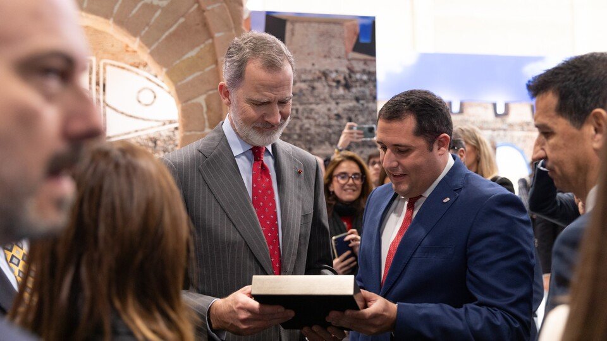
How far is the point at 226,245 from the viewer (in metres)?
2.50

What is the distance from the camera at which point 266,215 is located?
8.68 ft

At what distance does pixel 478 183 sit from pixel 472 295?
18.2 inches

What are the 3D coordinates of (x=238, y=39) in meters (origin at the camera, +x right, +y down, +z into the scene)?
(-0.29, -0.59, 2.88)

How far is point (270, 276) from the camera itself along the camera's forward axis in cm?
203

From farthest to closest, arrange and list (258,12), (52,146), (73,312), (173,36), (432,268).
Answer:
(258,12)
(173,36)
(432,268)
(73,312)
(52,146)

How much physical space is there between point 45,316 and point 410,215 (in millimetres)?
1845

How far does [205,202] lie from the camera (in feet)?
8.39

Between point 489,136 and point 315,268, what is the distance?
6.48 meters

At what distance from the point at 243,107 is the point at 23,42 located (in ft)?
6.46

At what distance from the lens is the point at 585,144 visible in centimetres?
201

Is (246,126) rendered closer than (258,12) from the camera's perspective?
Yes

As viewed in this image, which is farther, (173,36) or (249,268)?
(173,36)

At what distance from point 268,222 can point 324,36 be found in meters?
4.38

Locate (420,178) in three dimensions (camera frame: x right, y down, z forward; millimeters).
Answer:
(500, 34, 2752)

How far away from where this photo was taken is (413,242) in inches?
102

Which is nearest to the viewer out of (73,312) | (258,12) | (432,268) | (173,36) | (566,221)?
(73,312)

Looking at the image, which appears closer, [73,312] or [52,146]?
[52,146]

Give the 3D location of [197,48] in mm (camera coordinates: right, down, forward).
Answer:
(-858, -992, 5199)

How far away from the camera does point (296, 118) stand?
6.59 m

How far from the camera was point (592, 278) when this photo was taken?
84 cm

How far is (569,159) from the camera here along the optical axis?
2.04 m

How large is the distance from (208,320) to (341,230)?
2.67 metres
